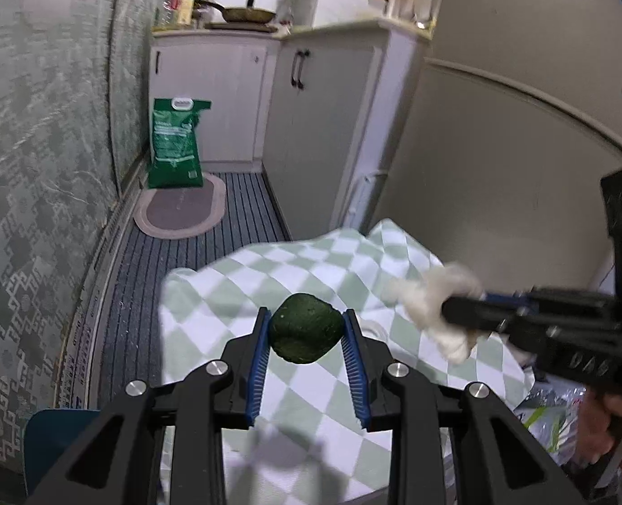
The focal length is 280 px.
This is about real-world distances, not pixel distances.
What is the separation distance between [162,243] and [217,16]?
4.098 feet

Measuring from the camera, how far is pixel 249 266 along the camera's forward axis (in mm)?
252

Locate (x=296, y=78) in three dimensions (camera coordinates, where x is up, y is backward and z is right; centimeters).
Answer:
(56.2, -76.7, -4.3)

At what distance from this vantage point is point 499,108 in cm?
25.2

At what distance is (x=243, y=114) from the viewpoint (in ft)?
3.818

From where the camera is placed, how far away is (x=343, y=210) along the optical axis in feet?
1.933

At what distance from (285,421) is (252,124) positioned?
1310 mm

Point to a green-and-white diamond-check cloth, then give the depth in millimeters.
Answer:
(308, 398), 165 millimeters

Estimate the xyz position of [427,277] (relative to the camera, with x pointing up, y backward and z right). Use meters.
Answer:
(-0.015, -0.155, 0.069)

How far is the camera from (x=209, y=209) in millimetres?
1060

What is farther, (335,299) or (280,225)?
(280,225)

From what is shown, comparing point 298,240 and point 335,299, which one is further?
point 298,240

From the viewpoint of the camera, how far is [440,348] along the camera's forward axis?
137 mm

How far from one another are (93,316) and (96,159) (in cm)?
42.6

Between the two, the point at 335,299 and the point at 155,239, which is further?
the point at 155,239

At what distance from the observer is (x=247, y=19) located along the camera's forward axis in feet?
3.306

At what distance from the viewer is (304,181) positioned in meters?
0.778

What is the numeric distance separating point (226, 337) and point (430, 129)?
0.415m
